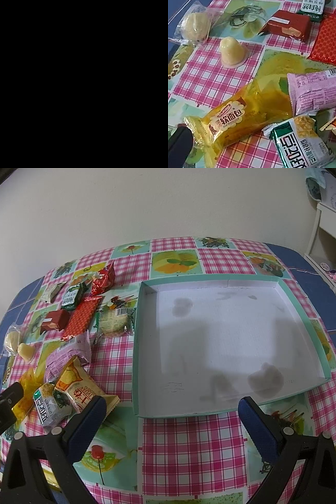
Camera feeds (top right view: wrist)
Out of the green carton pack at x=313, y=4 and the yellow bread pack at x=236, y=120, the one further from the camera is the green carton pack.
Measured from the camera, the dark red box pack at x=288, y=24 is 10.5 inches away.
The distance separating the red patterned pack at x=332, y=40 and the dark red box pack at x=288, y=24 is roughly 2.9 inches.
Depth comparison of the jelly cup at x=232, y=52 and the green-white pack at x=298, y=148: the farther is the jelly cup.
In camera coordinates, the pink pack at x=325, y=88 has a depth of 7.6 inches.
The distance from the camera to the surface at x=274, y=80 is 9.9 inches.
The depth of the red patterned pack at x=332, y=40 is 9.9 inches.
